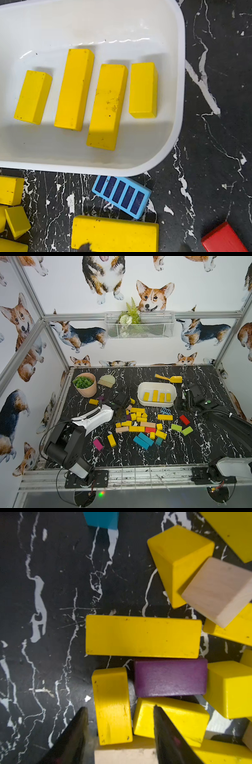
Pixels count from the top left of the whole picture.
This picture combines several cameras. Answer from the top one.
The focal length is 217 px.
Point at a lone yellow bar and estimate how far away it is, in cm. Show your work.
Location: (114, 237)
Opposite edges: (72, 233), (158, 242)
Size in the image = √((158 - 72)² + (242 - 233)²) = 86 px
True size ≈ 9.0 cm
Depth = focal length × true size / size in the image = 217 × 9.0 / 86 = 22.7 cm
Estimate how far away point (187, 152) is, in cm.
22.7
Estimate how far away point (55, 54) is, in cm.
28.5
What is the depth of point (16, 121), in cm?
28.5
